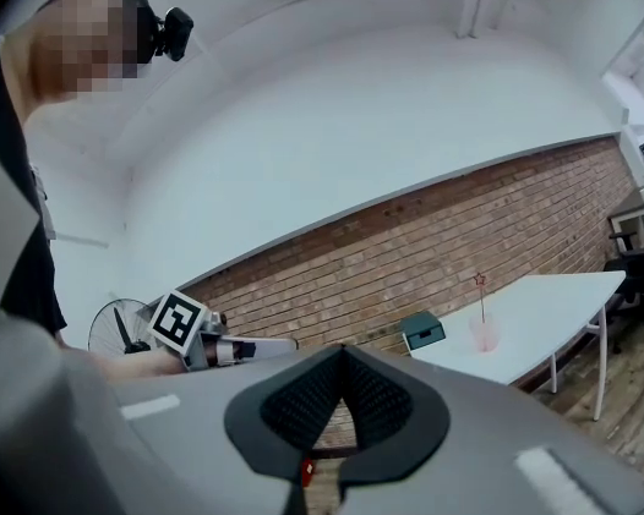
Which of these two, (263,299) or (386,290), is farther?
(263,299)

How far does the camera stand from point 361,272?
3.123 feet

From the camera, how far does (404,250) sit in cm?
90.0

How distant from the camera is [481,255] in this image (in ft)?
2.537

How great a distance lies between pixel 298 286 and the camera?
104.5cm

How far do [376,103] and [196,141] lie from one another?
1.413 meters

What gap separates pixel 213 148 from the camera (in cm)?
117.0

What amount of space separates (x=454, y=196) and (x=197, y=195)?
1648mm

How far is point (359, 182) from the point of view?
86.1 centimetres

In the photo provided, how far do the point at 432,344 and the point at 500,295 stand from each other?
1.597ft

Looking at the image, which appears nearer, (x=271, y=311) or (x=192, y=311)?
(x=192, y=311)

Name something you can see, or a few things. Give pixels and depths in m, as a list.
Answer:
- cup [485, 337]: 0.385 m
- stick [481, 299]: 0.759 m

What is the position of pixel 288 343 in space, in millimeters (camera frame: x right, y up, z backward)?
(-50, -122, -251)

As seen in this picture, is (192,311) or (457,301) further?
(457,301)

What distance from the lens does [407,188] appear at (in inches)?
32.18

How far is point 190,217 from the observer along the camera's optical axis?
1.165 meters

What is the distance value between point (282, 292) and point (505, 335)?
1047 millimetres

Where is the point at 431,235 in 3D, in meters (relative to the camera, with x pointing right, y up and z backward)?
(0.573, 0.117, -0.866)
